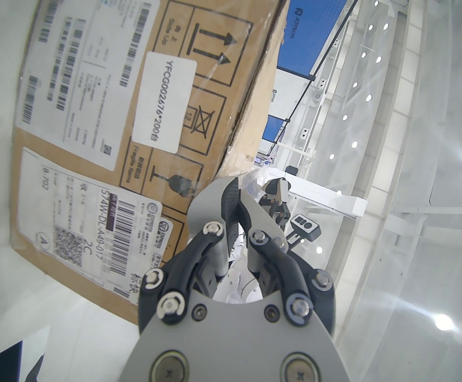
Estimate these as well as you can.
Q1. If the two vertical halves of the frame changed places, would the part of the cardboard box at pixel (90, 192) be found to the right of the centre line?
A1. yes

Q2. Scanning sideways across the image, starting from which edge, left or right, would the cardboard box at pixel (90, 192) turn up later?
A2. right

